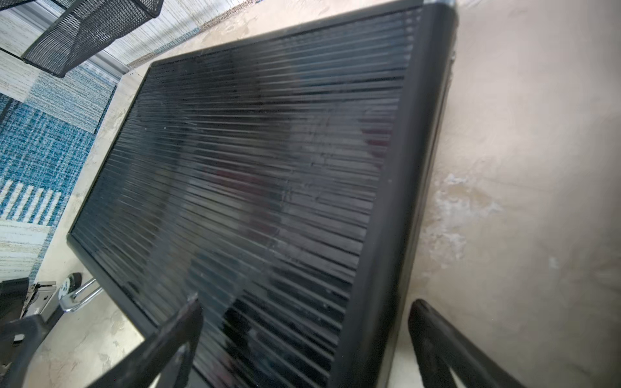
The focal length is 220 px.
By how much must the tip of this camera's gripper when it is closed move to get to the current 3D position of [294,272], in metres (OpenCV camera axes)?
(-0.006, -0.017, 0.004)

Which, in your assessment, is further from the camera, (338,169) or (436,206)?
(436,206)

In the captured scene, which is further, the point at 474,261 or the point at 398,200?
the point at 474,261

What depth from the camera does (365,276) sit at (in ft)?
0.270

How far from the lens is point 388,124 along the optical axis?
10.0 cm

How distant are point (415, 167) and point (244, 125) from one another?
0.112m

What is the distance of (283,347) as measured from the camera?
3.54 inches

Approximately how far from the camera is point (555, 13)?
135 millimetres

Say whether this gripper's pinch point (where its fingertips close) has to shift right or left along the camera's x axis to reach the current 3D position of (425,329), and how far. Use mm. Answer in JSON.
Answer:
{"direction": "right", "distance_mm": 46}

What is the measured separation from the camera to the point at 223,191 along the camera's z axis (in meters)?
0.140

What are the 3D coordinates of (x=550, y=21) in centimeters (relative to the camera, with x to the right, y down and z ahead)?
(15.1, -9.9, 13.5)

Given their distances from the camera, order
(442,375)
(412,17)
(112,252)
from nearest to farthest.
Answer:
(442,375)
(412,17)
(112,252)

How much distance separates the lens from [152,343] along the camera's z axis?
6.9 centimetres

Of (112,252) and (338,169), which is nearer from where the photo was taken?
(338,169)

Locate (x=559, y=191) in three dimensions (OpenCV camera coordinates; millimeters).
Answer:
(129, 0, 111)

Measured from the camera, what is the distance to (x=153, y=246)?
6.13 inches

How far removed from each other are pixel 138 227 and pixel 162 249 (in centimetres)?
4.2

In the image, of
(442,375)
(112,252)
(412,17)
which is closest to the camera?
(442,375)

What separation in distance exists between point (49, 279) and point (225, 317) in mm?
481

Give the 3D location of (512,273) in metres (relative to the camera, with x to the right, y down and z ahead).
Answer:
(0.104, 0.038, 0.111)

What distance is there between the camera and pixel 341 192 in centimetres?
10.1

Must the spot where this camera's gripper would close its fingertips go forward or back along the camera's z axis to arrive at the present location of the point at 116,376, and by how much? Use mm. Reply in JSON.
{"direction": "back", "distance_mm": 36}

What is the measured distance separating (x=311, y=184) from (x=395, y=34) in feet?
0.275

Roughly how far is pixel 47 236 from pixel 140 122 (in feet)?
1.532

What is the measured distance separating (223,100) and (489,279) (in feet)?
0.669

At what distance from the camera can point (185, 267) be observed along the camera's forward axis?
0.134 metres

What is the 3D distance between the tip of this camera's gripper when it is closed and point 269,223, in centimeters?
4.5
